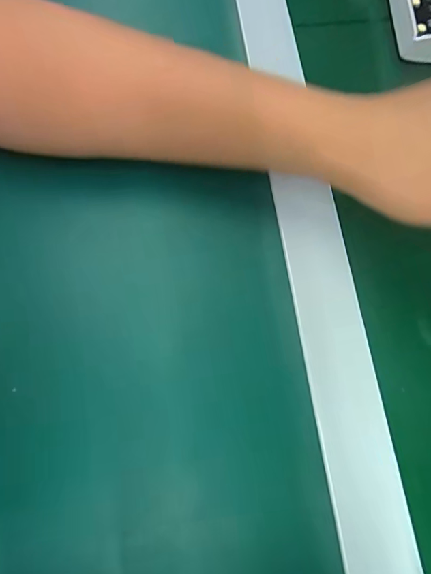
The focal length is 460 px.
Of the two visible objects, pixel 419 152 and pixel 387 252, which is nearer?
pixel 419 152

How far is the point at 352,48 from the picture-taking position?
0.398 m

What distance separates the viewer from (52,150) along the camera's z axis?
28.6 cm

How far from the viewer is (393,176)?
9.32 inches

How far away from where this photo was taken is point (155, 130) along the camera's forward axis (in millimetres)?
269

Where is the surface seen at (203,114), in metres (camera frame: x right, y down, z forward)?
(-0.007, -0.098, 0.253)

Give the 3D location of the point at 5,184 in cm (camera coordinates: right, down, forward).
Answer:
(-14.5, -7.2, 30.5)

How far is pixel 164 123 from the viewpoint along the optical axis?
0.863 feet

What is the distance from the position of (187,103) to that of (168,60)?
25 millimetres

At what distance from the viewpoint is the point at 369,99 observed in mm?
253

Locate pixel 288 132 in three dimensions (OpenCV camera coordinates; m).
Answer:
(0.038, -0.083, 0.244)

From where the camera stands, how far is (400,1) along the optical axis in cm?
34.8

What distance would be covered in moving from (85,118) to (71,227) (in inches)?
4.08

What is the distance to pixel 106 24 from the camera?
0.258 metres

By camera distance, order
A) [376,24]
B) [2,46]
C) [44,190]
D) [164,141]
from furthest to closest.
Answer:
[376,24] → [44,190] → [164,141] → [2,46]

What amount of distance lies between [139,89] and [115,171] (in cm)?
7.3

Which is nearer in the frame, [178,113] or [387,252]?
[178,113]

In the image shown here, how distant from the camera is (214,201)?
335 mm

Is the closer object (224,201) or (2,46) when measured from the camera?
(2,46)

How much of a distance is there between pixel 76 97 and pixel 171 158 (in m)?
0.069

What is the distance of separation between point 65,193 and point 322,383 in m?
0.227

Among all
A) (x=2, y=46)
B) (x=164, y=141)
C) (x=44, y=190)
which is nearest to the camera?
(x=2, y=46)

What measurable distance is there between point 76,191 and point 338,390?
0.232 m
